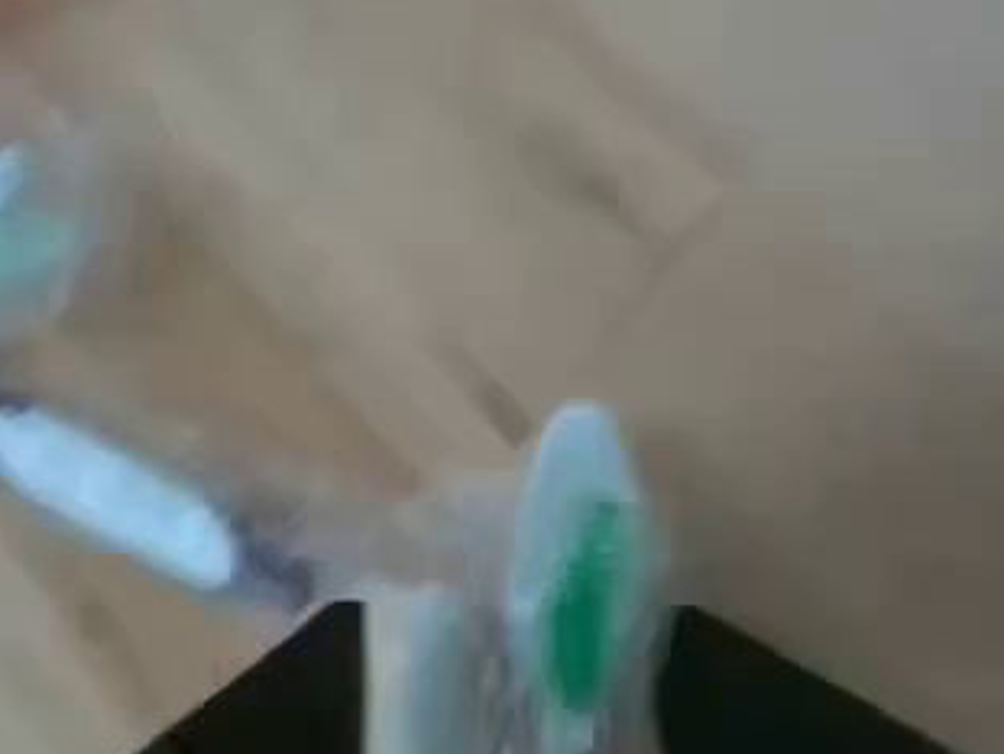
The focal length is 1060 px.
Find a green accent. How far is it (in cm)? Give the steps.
Location: (594, 574)
Edge pixels: (572, 708), (603, 500)
Span in pixels = √((603 - 572)² + (708 - 500)²) = 210 px
True span ≈ 2.2 cm
Depth = focal length · true span / span in pixels = 1060 · 2.2 / 210 = 11.1 cm
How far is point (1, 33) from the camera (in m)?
0.17
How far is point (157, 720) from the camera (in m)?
0.17
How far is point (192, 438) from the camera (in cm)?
15.6
